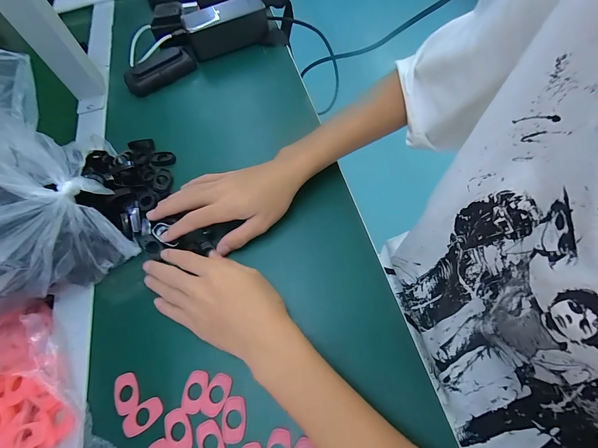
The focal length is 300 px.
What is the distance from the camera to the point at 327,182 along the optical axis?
13.63 inches

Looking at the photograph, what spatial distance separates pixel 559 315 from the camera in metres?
0.179

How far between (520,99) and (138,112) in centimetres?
48.0

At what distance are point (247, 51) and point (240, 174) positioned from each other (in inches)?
11.03

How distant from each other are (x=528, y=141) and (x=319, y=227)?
0.201 meters

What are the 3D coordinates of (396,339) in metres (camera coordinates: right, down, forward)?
(0.097, 0.115, 0.296)

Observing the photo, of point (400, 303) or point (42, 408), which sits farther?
point (400, 303)

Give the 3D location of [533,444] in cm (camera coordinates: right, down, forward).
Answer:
(21.2, 20.0, 26.9)

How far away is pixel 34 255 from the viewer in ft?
0.843

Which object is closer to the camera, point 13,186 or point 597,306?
point 597,306

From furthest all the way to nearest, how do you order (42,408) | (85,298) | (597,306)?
(85,298)
(42,408)
(597,306)

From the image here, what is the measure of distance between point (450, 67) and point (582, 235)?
0.183 meters

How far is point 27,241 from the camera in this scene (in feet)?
0.838

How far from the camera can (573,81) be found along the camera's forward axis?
0.593 feet

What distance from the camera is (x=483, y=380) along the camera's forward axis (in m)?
0.304

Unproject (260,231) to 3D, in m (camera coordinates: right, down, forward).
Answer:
(-0.041, 0.008, 0.315)

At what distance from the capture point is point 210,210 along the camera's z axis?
304mm

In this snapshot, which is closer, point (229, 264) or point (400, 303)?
point (229, 264)

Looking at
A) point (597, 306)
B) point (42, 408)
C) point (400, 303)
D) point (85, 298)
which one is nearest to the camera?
point (597, 306)

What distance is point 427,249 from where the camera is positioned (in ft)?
1.093

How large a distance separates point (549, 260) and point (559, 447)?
0.597ft

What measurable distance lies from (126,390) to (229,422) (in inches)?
3.79

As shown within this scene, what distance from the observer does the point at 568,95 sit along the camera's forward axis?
184 mm
